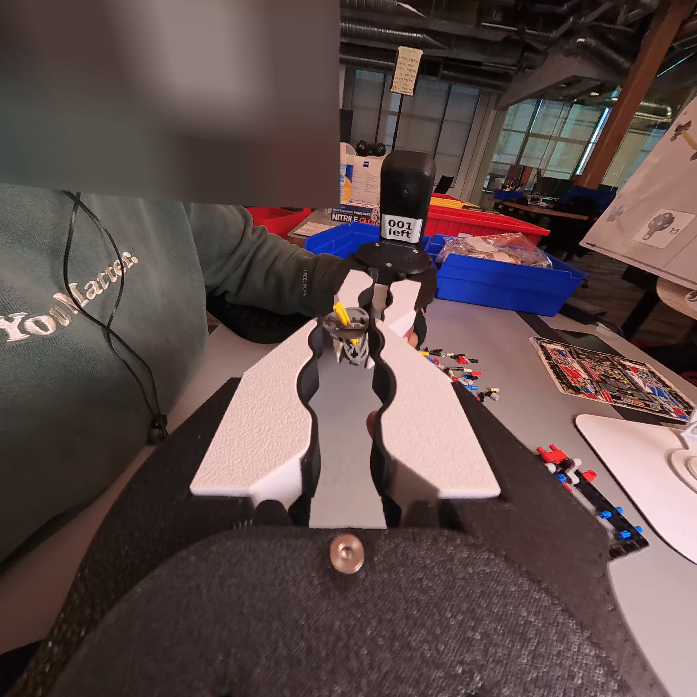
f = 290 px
Along the camera's viewing axis, the sticker sheet at x=611, y=380 is 447 mm out.
Looking at the spot at pixel x=585, y=43 and the small Lego axle assembly at x=349, y=334, what sits nearer the lens is the small Lego axle assembly at x=349, y=334.
Relative to the camera, the spot at pixel x=522, y=58 sits at a depth of 4724 mm.
The estimated distance from the spot at pixel x=522, y=58 to the sticker sheet at x=611, y=380 is 6820 mm.
Measured from the camera, the spot at pixel x=680, y=271 is 300 mm away.
The direct distance between the small Lego axle assembly at x=349, y=334 and the spot at pixel x=680, y=271 works out to 383 mm.
